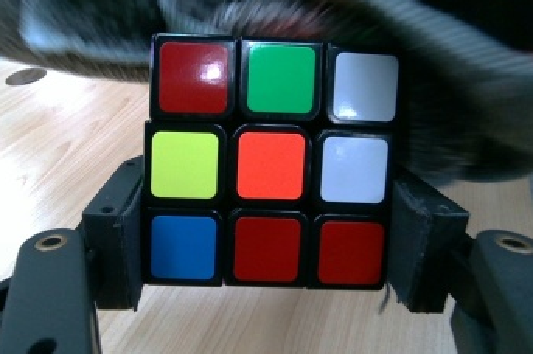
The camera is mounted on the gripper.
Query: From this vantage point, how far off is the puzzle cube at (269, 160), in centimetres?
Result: It's 8 cm away.
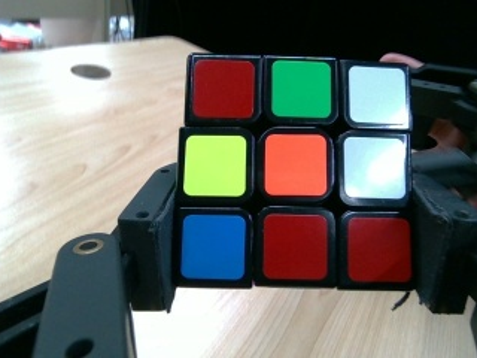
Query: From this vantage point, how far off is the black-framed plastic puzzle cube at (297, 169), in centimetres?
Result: It's 8 cm away.
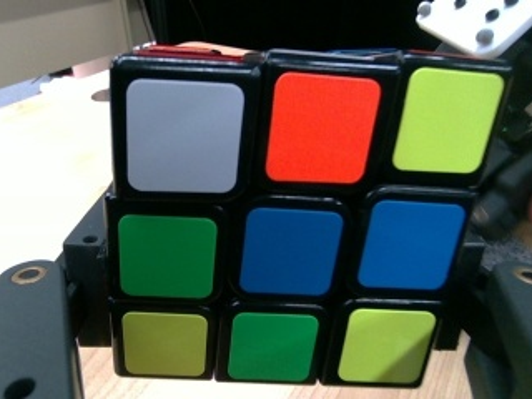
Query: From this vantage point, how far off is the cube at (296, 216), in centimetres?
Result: It's 7 cm away.
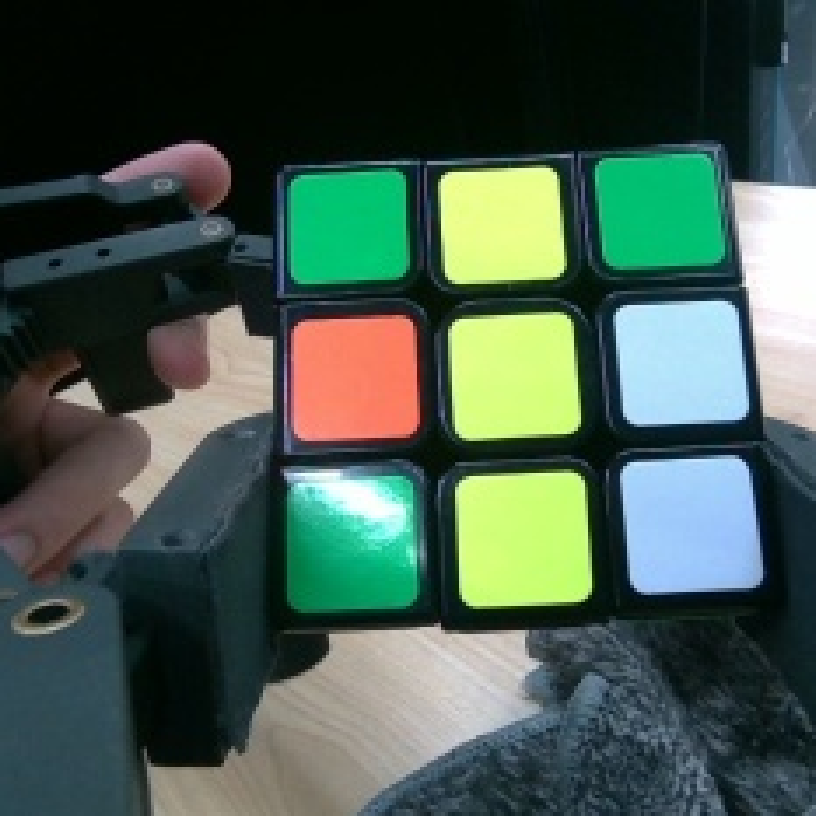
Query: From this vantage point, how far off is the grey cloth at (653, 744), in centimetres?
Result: It's 16 cm away.
